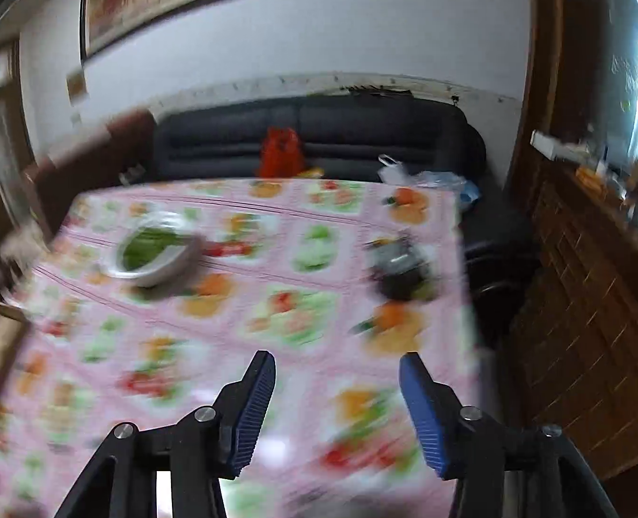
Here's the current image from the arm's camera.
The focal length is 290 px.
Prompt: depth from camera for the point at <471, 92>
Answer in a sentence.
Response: The point at <471, 92> lies at roughly 1.204m from the camera.

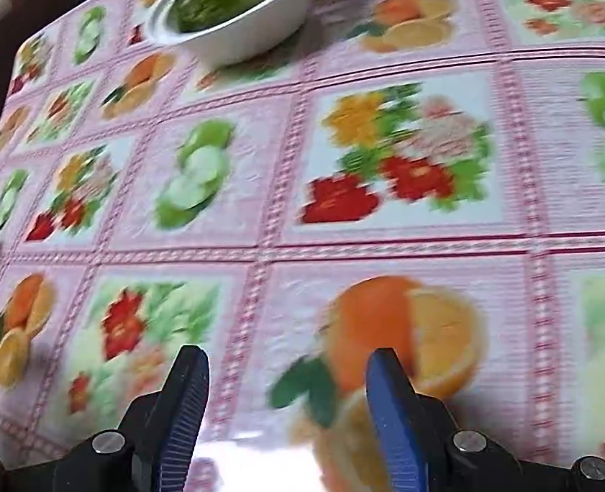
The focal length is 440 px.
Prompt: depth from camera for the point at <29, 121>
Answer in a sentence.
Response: The point at <29, 121> lies at roughly 0.449m from the camera.

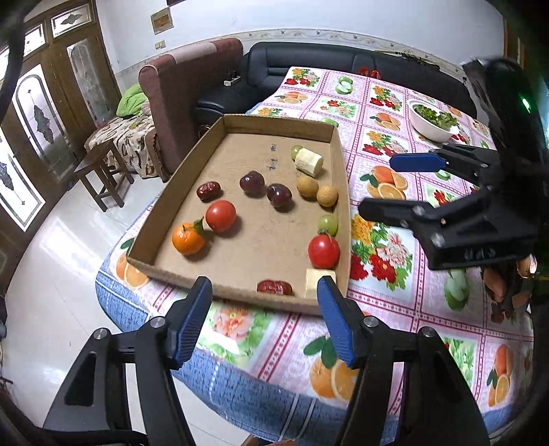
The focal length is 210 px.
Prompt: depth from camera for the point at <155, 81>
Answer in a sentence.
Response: The point at <155, 81> lies at roughly 0.902m from the camera.

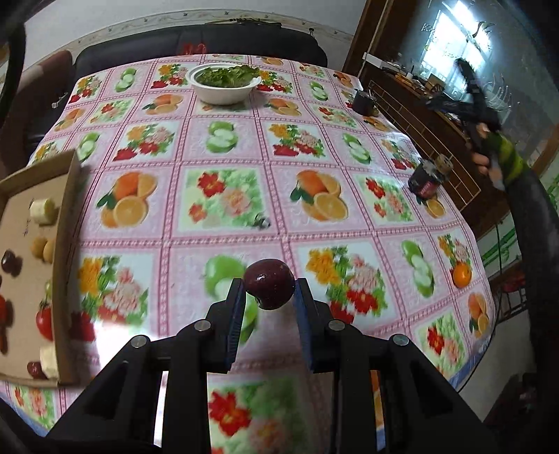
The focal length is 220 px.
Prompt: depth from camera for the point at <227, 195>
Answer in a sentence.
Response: The point at <227, 195> lies at roughly 0.248m from the camera.

